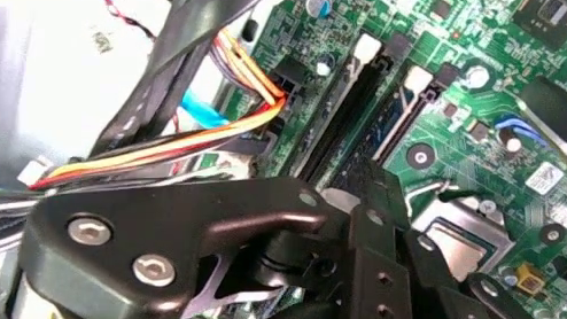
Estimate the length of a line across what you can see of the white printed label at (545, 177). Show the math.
True span ≈ 1.3 cm
Edges: (535, 189), (556, 166)
Span in the image = √((556 − 535)² + (189 − 166)²) = 31 px
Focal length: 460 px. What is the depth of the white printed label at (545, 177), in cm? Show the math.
Distance = focal length × true span / span in the image = 460 × 1.3 / 31 = 19.3 cm
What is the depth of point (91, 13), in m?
0.129
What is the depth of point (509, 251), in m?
0.216
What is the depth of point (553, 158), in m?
0.191
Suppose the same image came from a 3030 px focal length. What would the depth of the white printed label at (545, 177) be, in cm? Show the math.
Distance = focal length × true span / span in the image = 3030 × 1.3 / 31 = 127.1 cm
